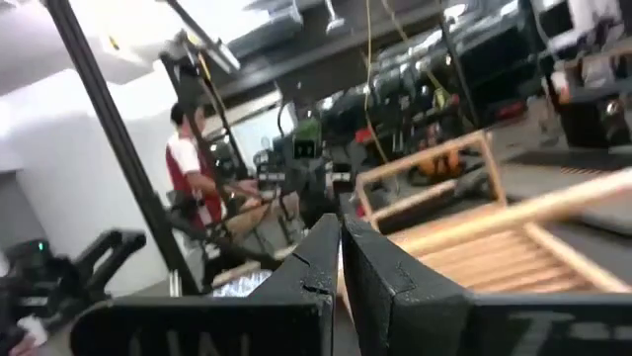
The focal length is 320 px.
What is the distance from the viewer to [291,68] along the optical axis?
3.923 meters

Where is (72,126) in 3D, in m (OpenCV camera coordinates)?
(-2.626, -0.527, 3.452)

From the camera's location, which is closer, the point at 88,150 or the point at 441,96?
the point at 88,150

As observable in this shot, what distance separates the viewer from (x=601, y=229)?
438 mm

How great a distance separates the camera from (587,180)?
222.5 centimetres

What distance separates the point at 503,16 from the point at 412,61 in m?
1.326

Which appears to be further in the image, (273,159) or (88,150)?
(88,150)

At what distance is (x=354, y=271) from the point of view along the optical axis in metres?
0.086

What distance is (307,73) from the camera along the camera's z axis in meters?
3.938

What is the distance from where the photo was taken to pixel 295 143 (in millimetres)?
623

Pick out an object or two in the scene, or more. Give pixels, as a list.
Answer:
- person (188, 169)

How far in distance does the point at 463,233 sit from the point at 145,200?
694mm

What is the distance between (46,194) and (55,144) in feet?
1.789

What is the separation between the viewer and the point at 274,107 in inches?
152.43

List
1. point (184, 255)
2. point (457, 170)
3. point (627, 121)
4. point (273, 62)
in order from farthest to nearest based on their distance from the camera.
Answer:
point (273, 62) > point (457, 170) > point (627, 121) > point (184, 255)

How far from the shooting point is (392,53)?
4.001 metres

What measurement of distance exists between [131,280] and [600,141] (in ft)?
15.933

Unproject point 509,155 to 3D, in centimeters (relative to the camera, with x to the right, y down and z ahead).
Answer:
(210.2, -20.4, 343.7)
